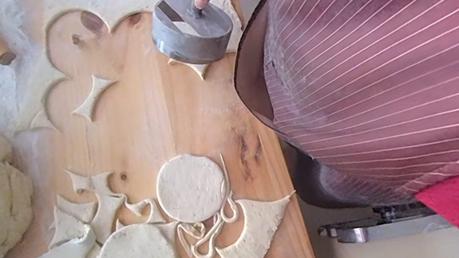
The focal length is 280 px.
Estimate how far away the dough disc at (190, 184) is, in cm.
46.2
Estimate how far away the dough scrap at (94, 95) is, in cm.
49.3
